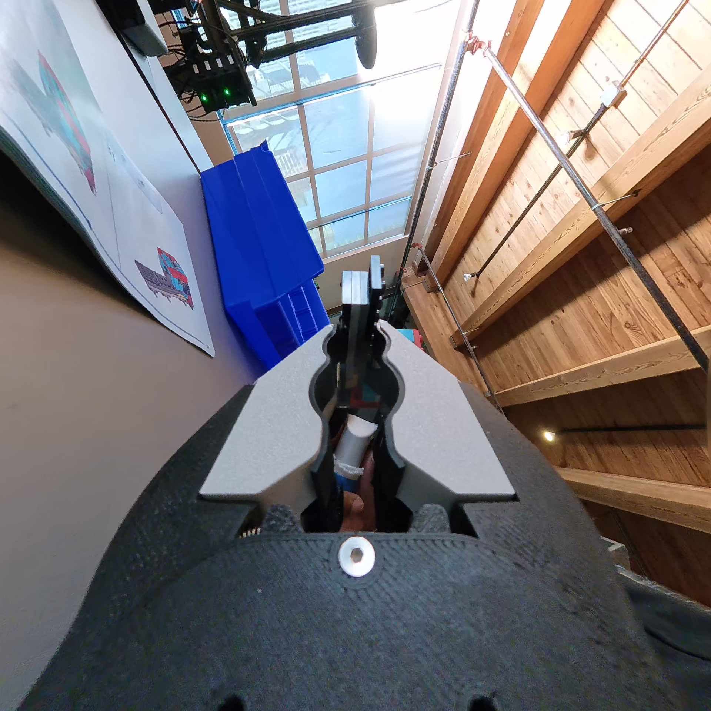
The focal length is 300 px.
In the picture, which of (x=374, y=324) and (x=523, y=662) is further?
(x=374, y=324)

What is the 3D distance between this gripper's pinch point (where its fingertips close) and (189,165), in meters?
0.38

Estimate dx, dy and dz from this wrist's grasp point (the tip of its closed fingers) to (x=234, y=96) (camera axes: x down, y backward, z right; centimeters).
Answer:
(-96.9, -98.3, -46.0)

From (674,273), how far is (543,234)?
1.24 meters

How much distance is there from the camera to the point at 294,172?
3.20 meters

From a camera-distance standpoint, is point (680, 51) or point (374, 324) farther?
point (680, 51)

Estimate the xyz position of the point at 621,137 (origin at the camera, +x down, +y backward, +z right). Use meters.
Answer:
(-1.596, -2.184, 1.945)

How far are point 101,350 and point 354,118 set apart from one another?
141.74 inches

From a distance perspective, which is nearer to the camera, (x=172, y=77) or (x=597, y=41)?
(x=172, y=77)

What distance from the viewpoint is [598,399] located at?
321.5 cm

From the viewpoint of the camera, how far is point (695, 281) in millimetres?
2067

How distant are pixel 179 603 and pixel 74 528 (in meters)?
0.06

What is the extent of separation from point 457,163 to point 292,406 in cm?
432.9

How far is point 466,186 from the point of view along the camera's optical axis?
140.92 inches

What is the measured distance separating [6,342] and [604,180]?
3003 millimetres

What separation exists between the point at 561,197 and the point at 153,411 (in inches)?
144.35

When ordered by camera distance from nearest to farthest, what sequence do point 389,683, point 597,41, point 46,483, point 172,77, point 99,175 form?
point 389,683 < point 46,483 < point 99,175 < point 172,77 < point 597,41

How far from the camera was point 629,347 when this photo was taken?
2677mm

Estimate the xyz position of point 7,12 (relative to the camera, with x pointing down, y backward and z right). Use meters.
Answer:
(-0.106, -0.092, -0.108)

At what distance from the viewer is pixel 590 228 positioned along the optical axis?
238.8 centimetres

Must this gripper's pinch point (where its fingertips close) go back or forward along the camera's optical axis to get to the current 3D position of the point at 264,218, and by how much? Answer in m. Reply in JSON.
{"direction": "forward", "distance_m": 0.186}

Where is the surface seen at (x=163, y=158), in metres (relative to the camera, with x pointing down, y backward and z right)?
(-0.181, -0.274, -0.176)

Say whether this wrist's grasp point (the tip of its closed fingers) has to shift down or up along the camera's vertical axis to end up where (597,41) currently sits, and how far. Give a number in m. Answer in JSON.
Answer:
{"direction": "up", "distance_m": 2.217}

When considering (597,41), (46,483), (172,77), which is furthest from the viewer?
(597,41)

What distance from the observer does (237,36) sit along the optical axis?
114.5cm

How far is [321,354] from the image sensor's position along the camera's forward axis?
108mm

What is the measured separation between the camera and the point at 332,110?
9.037 feet
